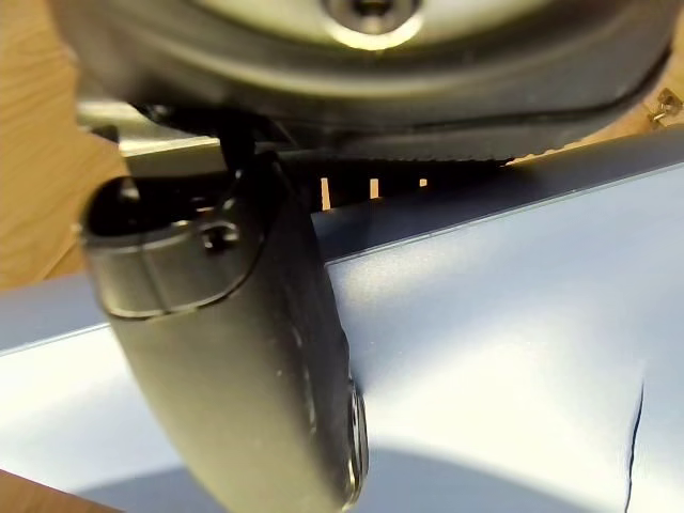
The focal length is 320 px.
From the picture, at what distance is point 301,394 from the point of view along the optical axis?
0.062 meters

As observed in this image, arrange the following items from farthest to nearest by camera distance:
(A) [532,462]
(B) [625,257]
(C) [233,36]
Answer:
(A) [532,462] > (B) [625,257] > (C) [233,36]

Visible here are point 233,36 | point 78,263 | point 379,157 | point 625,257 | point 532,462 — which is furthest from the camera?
point 78,263

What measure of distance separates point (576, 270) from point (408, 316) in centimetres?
4.6

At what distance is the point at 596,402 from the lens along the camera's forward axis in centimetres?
10.9

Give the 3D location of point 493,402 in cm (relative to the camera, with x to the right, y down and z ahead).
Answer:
(4.6, 4.5, 10.4)

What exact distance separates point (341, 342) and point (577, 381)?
81mm

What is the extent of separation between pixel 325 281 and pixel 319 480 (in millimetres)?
44

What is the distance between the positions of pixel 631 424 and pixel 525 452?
4.1cm

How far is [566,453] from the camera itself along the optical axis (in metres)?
0.118

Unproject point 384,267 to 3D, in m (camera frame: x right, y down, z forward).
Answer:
(0.008, 0.001, 0.079)

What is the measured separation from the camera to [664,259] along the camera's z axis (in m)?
0.088

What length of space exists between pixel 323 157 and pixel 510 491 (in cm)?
14.1

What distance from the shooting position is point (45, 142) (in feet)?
1.245

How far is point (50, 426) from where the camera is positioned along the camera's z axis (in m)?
0.093

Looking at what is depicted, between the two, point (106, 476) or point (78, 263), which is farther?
point (78, 263)

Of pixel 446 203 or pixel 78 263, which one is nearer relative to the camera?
pixel 446 203

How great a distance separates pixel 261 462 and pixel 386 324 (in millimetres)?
43

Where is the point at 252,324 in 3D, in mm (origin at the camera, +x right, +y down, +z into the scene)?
(-16, 10, 51)

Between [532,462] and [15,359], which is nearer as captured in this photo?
[15,359]

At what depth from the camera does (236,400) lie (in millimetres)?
56

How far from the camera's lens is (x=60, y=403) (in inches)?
3.54

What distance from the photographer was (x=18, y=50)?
348mm
